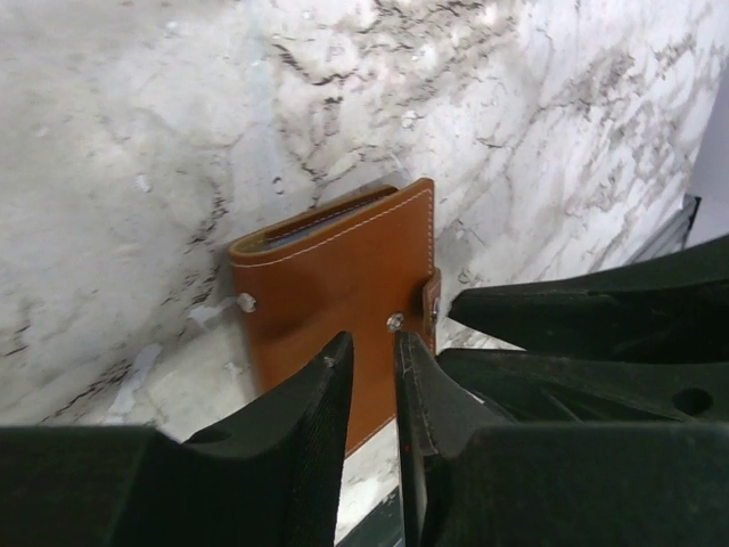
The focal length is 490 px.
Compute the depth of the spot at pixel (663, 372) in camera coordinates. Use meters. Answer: 0.136 meters
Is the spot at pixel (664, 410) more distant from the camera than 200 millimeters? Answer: No
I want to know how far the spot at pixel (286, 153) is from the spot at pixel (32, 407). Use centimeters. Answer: 9.4 centimeters
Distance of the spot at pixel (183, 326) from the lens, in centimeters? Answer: 14.8 centimeters
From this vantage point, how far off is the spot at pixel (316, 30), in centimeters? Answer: 14.3 centimeters
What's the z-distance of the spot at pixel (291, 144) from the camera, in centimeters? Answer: 15.1 centimeters
